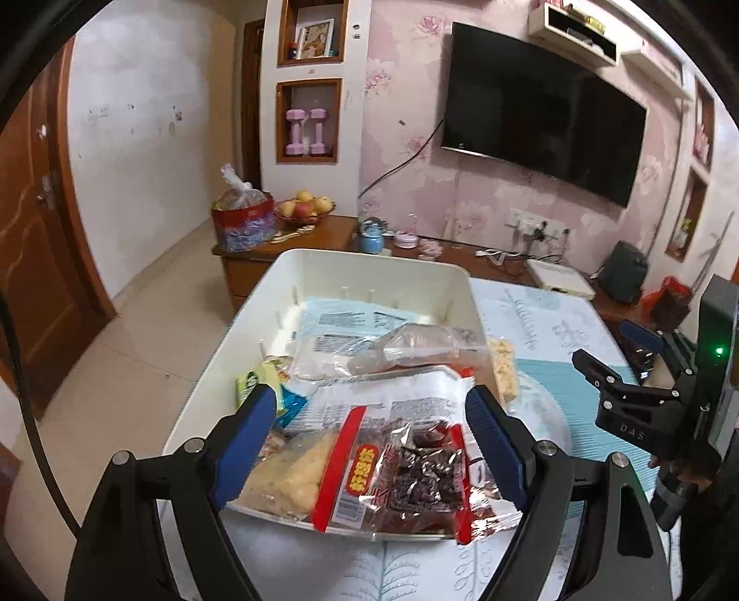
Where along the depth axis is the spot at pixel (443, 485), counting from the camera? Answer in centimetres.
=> 13.0cm
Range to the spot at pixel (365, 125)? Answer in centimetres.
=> 105.1cm
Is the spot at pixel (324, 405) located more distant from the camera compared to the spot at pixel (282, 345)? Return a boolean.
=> false
